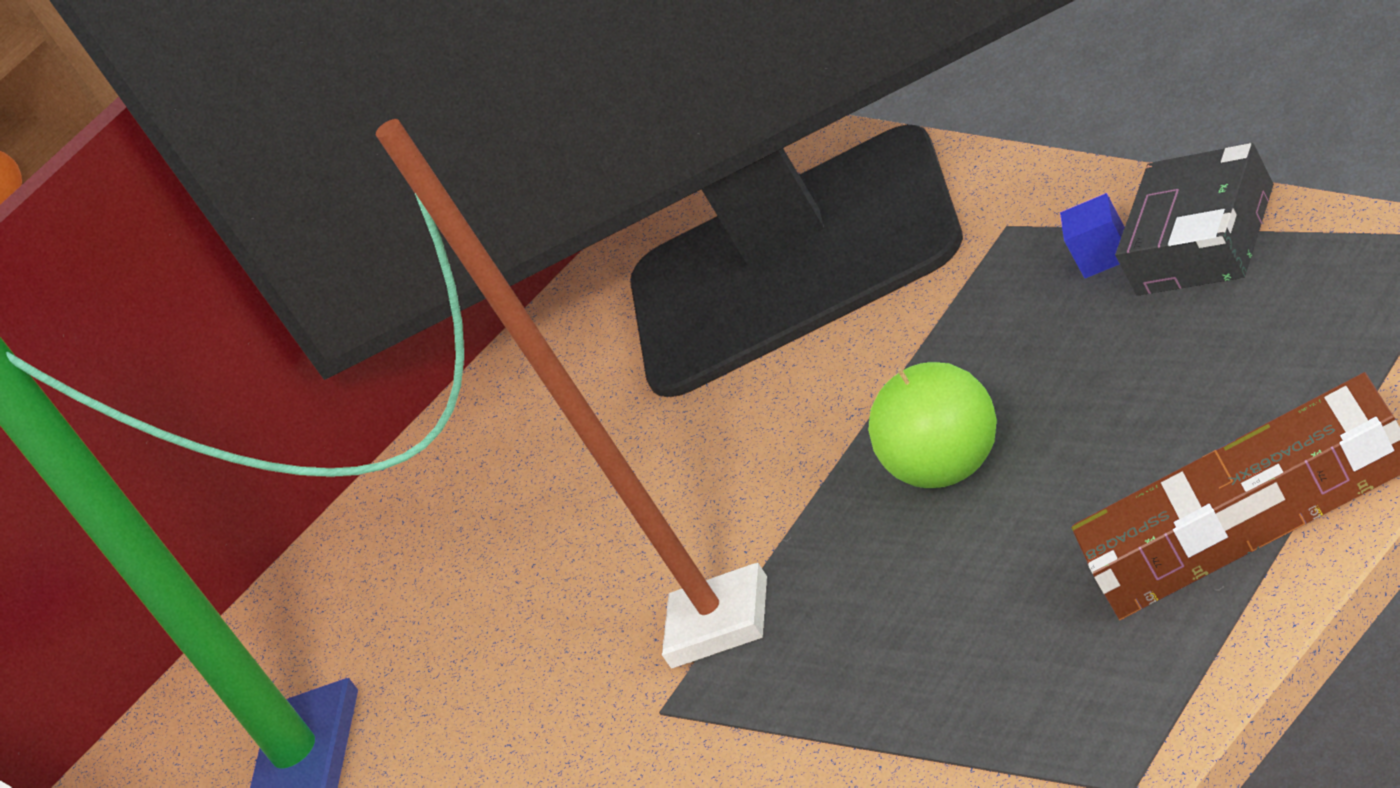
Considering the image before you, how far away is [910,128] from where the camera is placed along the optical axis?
2.126 meters

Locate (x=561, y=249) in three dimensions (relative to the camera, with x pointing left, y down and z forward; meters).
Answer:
(0.088, -0.091, 2.062)

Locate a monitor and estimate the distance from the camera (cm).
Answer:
[550, 152], 202.2 cm

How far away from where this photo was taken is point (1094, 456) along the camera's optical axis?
70.44 inches

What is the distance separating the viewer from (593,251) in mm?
2225

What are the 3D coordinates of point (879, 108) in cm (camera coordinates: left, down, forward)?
(-19.2, -30.5, 347.7)

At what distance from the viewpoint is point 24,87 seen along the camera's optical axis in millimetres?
3621

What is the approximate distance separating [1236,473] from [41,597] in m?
0.776

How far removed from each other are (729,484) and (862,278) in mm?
170

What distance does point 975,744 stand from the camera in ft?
5.445

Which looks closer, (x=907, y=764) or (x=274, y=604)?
(x=907, y=764)

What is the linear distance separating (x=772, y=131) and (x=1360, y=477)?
51.8cm

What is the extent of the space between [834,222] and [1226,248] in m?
0.329

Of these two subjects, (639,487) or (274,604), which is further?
(274,604)

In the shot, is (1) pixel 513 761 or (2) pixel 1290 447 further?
(1) pixel 513 761

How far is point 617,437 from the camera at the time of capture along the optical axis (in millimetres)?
2037

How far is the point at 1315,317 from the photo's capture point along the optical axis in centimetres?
178.7

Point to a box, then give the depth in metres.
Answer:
(1195,220), 1.850 metres

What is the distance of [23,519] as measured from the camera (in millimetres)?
2004
